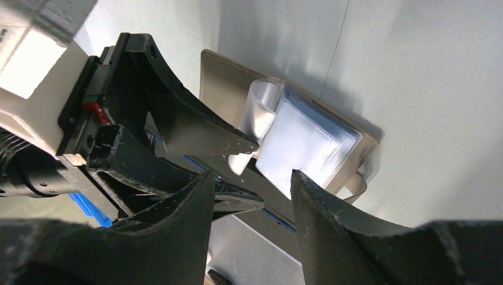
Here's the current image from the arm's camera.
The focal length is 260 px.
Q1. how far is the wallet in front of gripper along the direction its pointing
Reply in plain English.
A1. Roughly 117 millimetres.

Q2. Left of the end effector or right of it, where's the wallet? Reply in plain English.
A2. The wallet? left.

